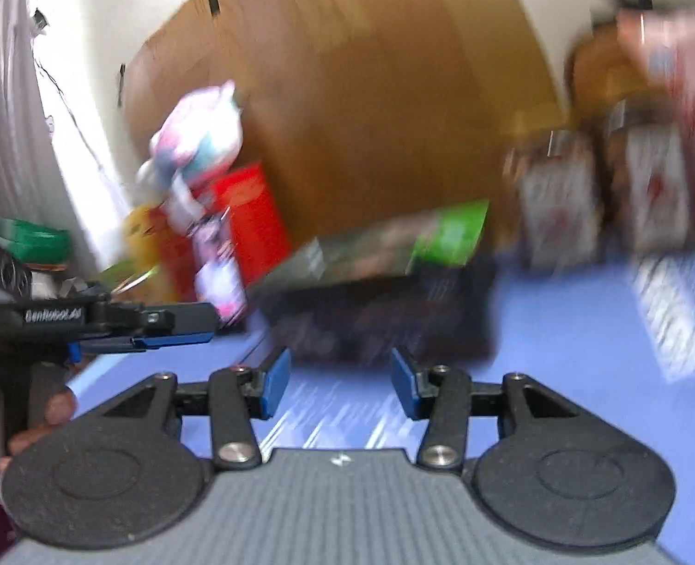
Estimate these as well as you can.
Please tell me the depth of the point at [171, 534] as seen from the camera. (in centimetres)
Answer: 3.5 cm.
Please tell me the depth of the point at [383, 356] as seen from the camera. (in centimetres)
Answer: 26.2 cm.
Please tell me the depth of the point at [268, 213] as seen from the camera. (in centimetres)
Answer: 49.2 cm.
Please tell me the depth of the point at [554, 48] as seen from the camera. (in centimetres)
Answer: 26.0 cm.
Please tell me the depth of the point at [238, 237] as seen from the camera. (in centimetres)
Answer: 43.9 cm.
